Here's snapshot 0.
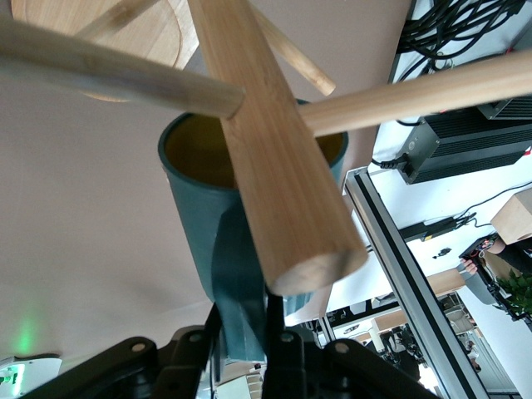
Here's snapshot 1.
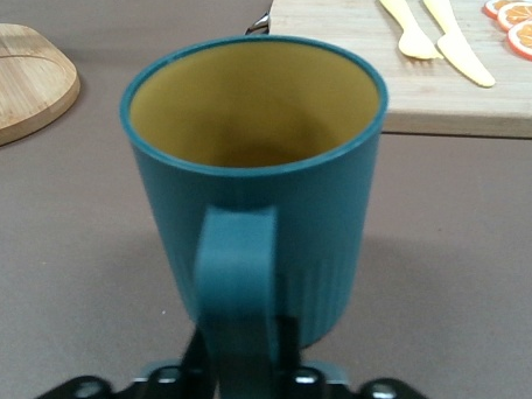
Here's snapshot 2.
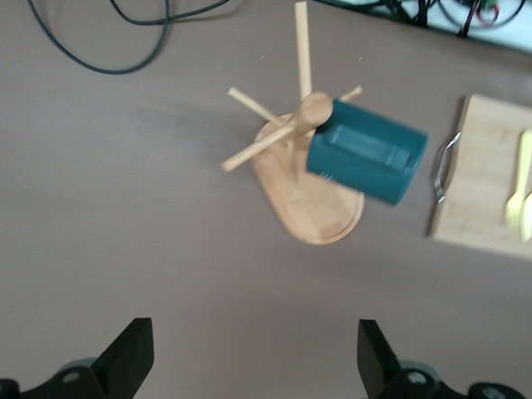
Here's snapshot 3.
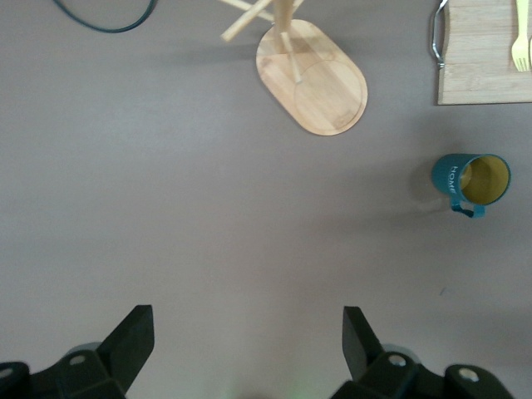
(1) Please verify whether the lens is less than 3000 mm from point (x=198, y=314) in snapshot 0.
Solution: yep
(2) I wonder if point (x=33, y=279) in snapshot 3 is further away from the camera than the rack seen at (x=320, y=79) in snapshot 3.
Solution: yep
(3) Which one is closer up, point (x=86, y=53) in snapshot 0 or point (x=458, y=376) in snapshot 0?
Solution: point (x=86, y=53) in snapshot 0
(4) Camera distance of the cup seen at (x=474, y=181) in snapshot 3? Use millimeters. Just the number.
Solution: 572
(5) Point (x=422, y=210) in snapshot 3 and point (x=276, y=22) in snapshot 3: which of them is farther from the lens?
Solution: point (x=422, y=210) in snapshot 3
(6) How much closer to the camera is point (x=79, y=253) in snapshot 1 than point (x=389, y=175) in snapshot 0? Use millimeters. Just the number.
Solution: 439
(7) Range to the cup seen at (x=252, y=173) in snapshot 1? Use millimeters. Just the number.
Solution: 111
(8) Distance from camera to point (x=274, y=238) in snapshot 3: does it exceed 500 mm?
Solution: yep
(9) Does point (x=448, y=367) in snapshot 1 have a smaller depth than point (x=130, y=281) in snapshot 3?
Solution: yep
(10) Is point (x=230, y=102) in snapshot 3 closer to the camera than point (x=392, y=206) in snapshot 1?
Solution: nope
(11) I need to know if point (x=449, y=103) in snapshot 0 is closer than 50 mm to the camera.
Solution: nope
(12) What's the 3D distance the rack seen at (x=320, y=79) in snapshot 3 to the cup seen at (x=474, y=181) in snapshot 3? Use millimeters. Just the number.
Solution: 330
